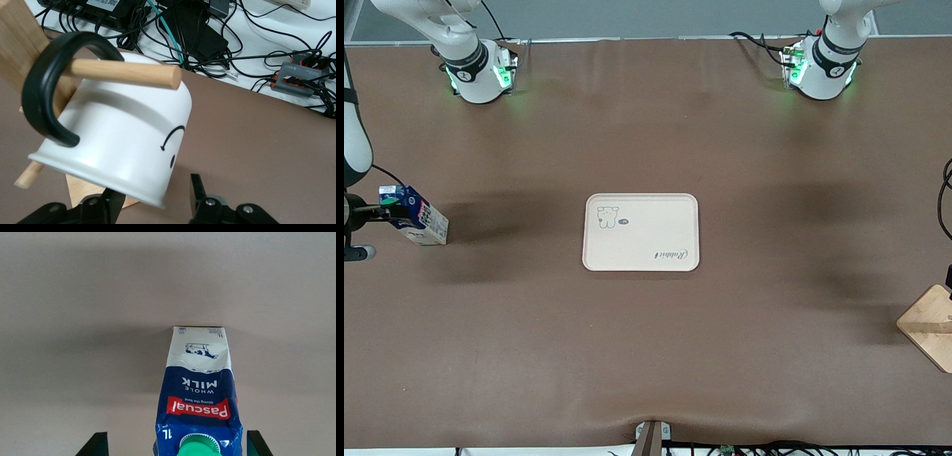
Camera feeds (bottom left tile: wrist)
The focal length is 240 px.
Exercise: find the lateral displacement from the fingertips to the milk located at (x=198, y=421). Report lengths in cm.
right by 1.6 cm
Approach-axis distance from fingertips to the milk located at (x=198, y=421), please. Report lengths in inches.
roughly 1.0 in
